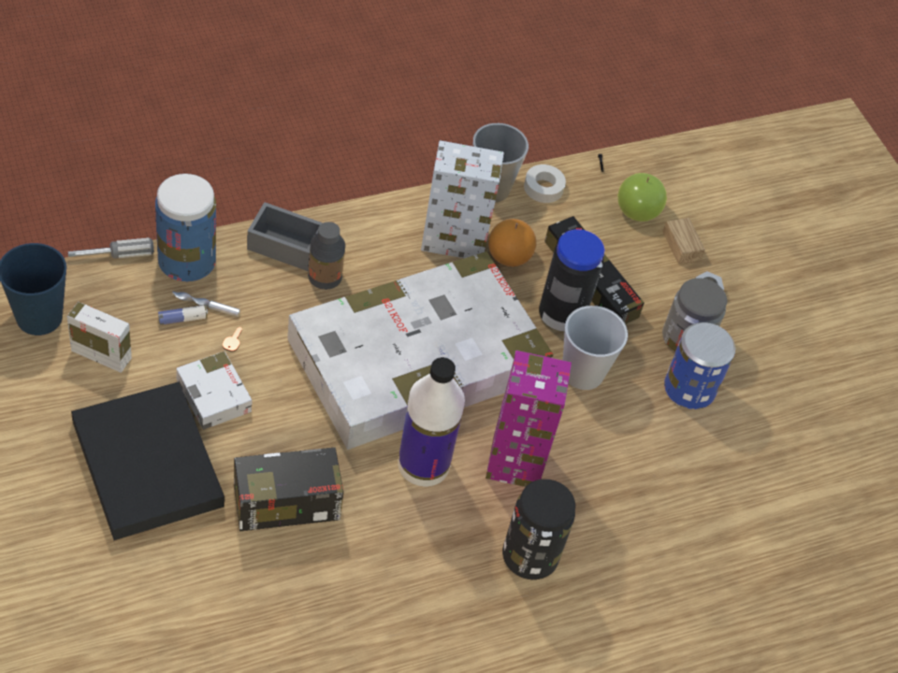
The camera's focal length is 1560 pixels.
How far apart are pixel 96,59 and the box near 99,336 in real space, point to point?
Approximately 1.56 m.
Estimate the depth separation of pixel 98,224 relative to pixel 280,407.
Approximately 1.07 m.
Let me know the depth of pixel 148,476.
Approximately 1.96 m.
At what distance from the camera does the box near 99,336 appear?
Approximately 2.03 m.
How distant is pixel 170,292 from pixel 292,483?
Approximately 0.39 m.
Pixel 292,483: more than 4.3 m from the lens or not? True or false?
False.
